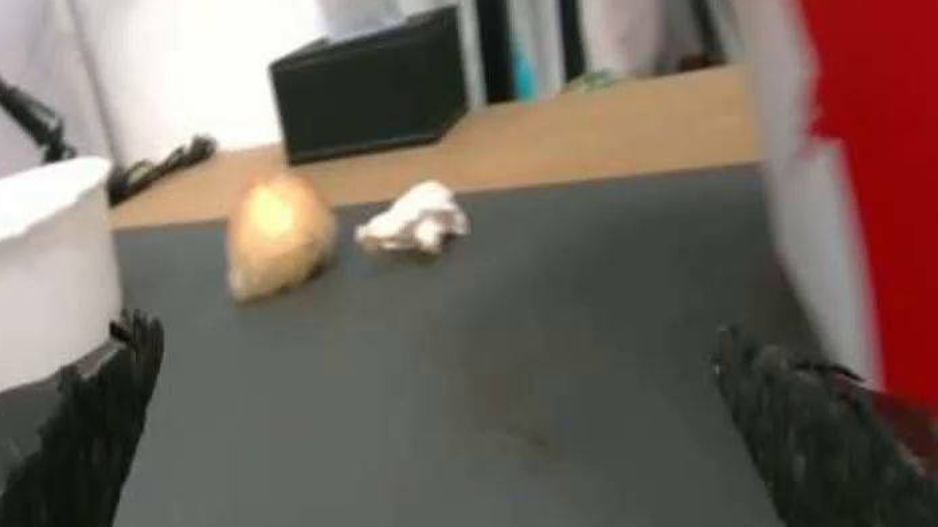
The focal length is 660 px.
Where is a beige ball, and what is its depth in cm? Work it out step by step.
Location: (281, 235)
Endpoints: (227, 247), (333, 220)
Apparent span = sqrt((333 - 227)^2 + (247 - 220)^2) = 109 px
Physical span: about 7.9 cm
Distance from the camera = focal length * physical span / apparent span = 660 * 7.9 / 109 = 47.8 cm
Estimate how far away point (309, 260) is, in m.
0.481
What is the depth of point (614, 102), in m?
0.662
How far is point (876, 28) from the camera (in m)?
0.141
